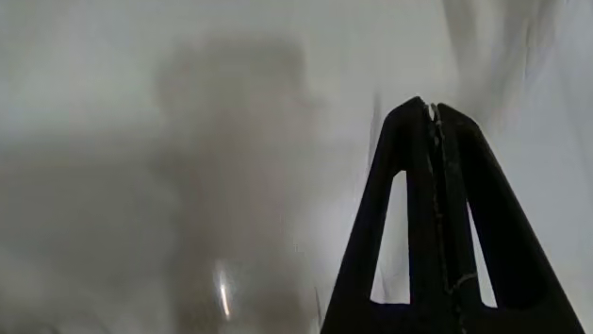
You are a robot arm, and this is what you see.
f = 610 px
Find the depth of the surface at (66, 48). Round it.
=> About 40 cm.
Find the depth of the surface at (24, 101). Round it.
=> About 39 cm.
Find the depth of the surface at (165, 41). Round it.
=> About 40 cm.
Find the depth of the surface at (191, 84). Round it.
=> About 38 cm.
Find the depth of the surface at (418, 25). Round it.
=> About 39 cm.
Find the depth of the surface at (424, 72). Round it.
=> About 38 cm.
